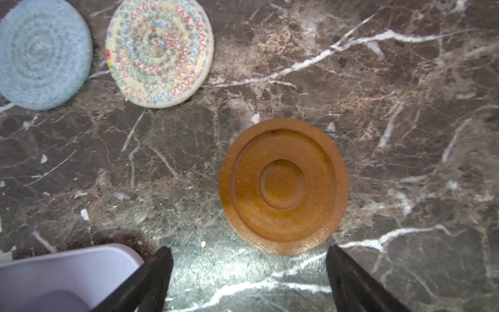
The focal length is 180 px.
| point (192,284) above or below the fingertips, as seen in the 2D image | below |
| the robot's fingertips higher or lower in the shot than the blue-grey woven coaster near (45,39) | lower |
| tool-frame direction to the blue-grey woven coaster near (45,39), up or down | up |
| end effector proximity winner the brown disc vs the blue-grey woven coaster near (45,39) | the brown disc |
